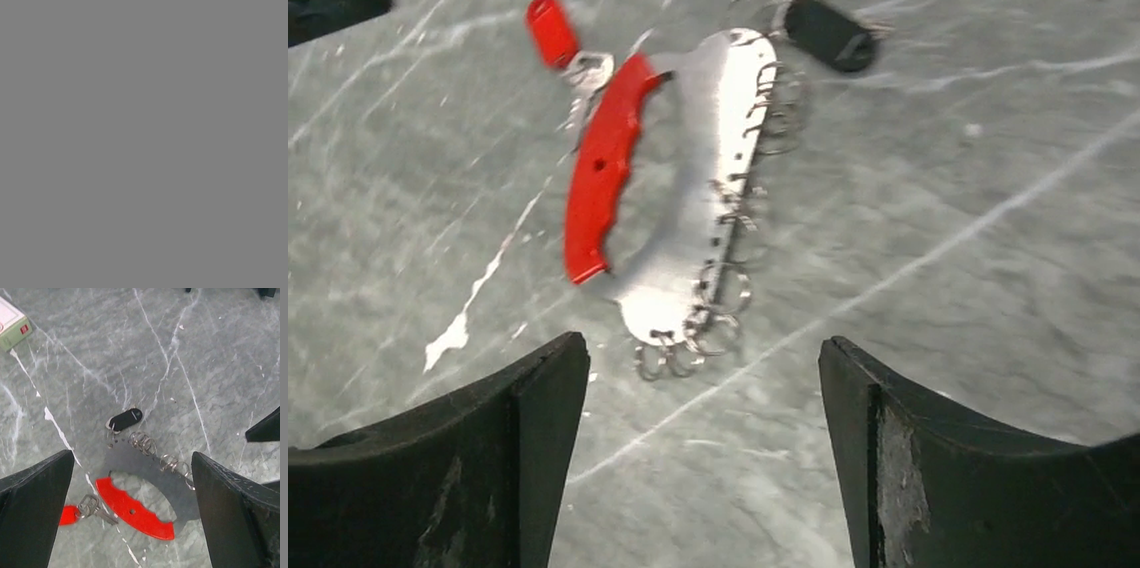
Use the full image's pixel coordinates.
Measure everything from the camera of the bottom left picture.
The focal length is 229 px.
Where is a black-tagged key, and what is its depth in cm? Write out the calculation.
Position in the image: (126, 419)
Edge pixels: (107, 429), (140, 411)
Size in the image = sqrt((140 - 107)^2 + (429 - 411)^2) = 38 px
True size ≈ 5.3 cm
Distance = focal length * true size / size in the image = 229 * 5.3 / 38 = 31.9 cm
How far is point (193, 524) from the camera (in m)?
0.282
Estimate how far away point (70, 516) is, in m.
0.273
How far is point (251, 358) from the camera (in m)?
0.379
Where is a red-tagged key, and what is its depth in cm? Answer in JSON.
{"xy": [86, 508], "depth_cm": 27.9}
